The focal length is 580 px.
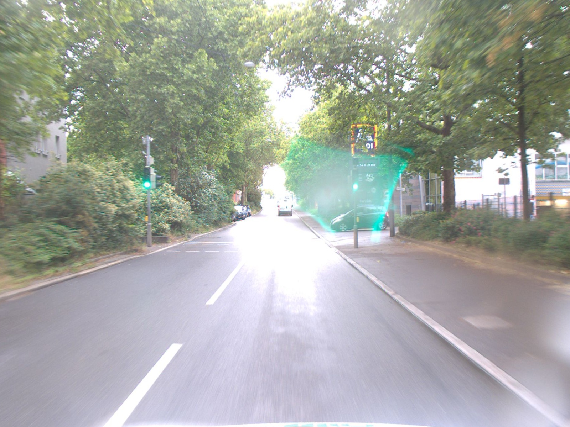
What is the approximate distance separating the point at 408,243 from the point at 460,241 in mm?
4153

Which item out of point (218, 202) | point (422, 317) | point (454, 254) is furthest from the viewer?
point (218, 202)

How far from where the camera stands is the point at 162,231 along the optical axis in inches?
1018

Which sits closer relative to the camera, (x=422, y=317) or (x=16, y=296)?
(x=422, y=317)

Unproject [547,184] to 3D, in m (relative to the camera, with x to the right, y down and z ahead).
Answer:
(21.29, -2.25, 46.15)

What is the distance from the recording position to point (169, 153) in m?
29.0

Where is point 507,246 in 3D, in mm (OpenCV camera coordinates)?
(5531, 783, 14141)

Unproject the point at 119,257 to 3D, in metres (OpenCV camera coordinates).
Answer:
(-4.82, 1.22, 16.86)

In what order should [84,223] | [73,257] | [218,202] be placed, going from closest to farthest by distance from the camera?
[73,257], [84,223], [218,202]

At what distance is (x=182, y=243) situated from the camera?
25142mm

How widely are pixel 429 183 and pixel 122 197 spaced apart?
3259 cm

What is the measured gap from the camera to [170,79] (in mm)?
27121

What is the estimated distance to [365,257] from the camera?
18684 millimetres

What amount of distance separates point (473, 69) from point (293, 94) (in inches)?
625

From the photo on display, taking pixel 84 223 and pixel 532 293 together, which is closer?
pixel 532 293

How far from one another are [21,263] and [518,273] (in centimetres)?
1036

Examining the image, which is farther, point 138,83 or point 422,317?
point 138,83

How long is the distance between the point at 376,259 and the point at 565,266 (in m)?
6.40

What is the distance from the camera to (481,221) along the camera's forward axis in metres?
19.0

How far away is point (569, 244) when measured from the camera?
11958 millimetres

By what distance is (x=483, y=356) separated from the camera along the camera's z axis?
6116 mm

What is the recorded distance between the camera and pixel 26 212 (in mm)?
15305

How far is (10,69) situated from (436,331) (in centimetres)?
792
